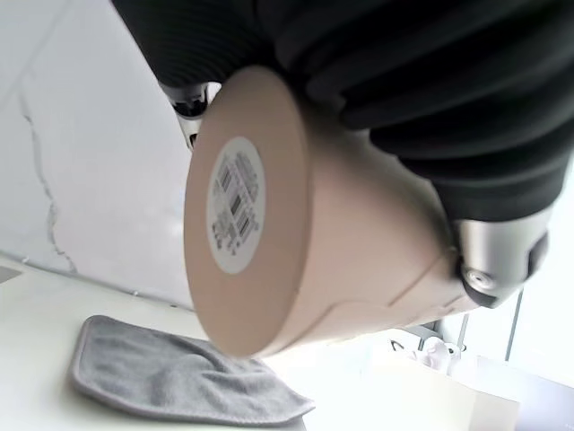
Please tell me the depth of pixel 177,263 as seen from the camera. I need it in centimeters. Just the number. 70.2
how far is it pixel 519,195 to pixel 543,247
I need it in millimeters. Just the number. 30
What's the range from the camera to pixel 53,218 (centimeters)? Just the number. 59.4
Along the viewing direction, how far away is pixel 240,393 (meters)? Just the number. 0.307
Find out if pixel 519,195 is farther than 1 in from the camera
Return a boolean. True
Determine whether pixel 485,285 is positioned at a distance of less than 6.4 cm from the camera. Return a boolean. False
